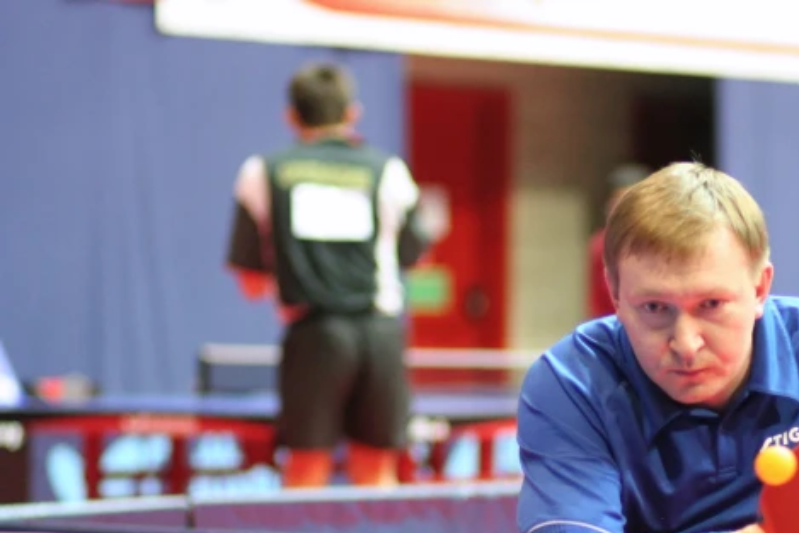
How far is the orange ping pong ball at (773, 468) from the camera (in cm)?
343.6
